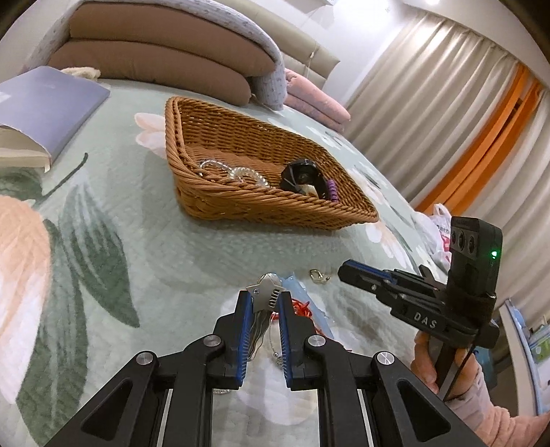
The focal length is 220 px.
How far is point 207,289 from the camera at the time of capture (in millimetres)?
156

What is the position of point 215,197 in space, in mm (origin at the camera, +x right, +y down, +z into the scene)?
(-45, -20, 162)

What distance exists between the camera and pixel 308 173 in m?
0.29

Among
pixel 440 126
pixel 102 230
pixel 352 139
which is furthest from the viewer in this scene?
pixel 352 139

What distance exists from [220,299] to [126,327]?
7.3 centimetres

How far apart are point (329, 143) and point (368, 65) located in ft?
6.32

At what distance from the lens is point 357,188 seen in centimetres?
33.7

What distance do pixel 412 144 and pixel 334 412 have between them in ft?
6.92

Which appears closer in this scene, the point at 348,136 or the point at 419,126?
the point at 419,126

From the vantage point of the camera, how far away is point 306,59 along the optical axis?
5.113 ft

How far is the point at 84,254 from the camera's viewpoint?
0.372ft

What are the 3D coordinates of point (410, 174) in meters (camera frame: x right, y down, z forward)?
(1.166, -0.438, 1.641)

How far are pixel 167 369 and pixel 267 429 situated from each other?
0.10m

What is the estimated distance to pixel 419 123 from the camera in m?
1.53

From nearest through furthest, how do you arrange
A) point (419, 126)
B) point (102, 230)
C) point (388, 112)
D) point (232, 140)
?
point (102, 230)
point (232, 140)
point (419, 126)
point (388, 112)

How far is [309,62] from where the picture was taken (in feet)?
5.24

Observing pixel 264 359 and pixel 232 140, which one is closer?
pixel 264 359

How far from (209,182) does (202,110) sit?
0.17m

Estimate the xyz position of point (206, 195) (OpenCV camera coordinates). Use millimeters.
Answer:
(-49, -21, 154)

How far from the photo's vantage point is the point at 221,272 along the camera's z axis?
0.568 feet

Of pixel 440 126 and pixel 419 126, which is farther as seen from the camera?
pixel 419 126

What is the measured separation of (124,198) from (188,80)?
0.48 meters

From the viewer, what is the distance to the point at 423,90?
1.44 meters
